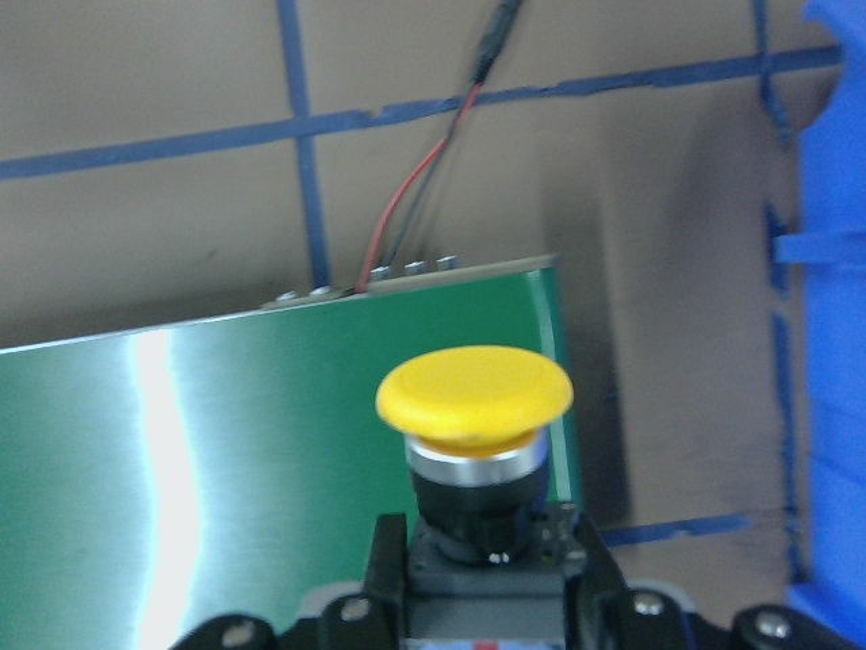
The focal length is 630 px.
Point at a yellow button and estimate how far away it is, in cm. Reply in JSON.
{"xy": [474, 398], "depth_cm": 13.2}
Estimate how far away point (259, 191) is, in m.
0.329
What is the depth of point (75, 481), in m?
0.274
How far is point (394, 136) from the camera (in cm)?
32.6
